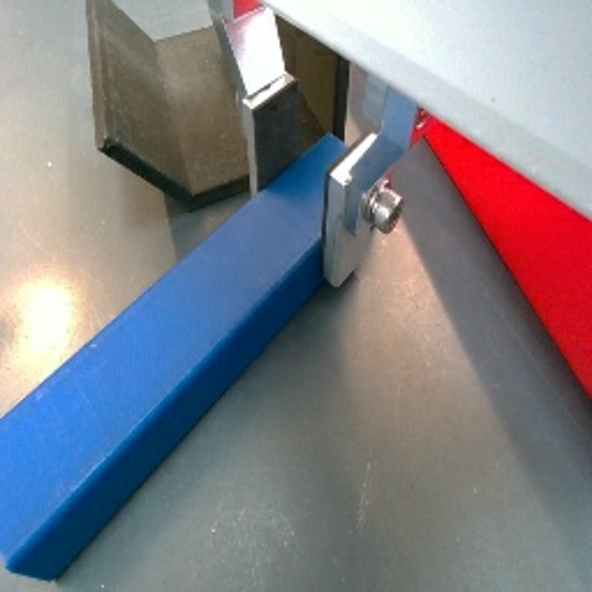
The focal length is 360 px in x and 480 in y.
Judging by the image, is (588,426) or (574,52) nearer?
(574,52)

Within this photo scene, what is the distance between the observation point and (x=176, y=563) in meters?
0.10

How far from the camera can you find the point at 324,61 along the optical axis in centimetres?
16.2

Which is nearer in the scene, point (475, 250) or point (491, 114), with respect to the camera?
point (491, 114)

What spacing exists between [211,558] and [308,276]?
0.247 feet

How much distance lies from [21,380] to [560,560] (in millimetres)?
179

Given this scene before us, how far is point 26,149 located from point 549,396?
25.6cm

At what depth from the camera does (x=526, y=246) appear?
13.5cm

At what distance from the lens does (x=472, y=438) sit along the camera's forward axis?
0.12 m

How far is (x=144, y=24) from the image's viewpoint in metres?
0.26

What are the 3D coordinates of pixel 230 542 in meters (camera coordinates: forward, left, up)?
(0.105, 0.017, -0.054)

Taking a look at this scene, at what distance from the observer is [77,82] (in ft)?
0.73

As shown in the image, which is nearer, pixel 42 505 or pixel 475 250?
pixel 42 505

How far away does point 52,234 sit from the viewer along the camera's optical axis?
0.536 feet

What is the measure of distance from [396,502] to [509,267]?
0.287ft

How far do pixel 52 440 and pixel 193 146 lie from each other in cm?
11.8

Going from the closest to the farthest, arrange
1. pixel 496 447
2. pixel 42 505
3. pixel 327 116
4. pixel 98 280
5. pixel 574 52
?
pixel 574 52 → pixel 42 505 → pixel 496 447 → pixel 98 280 → pixel 327 116

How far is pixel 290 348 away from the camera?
0.13 m

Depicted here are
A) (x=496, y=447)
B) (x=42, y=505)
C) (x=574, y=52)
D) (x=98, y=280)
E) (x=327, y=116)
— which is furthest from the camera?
(x=327, y=116)

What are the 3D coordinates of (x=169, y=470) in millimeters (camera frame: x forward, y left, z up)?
(114, 38, -42)

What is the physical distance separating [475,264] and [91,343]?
0.14m

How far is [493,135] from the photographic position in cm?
5.7

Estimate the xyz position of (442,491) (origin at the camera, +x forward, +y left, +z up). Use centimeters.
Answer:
(10.9, -4.7, -4.5)
